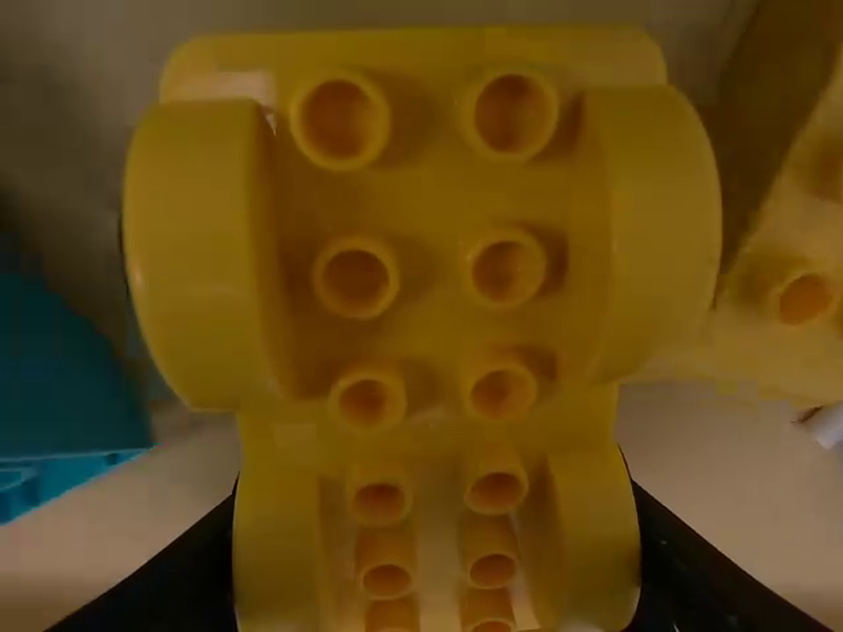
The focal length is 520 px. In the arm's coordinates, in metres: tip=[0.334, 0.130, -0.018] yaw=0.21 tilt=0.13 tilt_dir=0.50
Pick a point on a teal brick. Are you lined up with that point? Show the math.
Teal brick: at (66, 381)
Going straight down, the gripper lands at: (435, 507)
Gap right in the image ≈ -0.052 m
Gap up in the image ≈ 0.034 m
Image right, in the arm's axes = (cos(yaw), sin(yaw)) = (cos(0.21), sin(0.21)) = (0.978, 0.208)
Image up, in the arm's axes = (-sin(yaw), cos(yaw)) = (-0.208, 0.978)
Move = gap right * image right + gap up * image up = -0.052 * (0.978, 0.208) + 0.034 * (-0.208, 0.978) = (-0.058, 0.022) m
New position = tip + move = (0.334, 0.130) + (-0.058, 0.022) = (0.276, 0.152) m
Length of the move = sqrt((-0.058)^2 + 0.022^2) = 0.062 m
Lined up (within 0.02 m)? 0.062 >= 0.02, so no
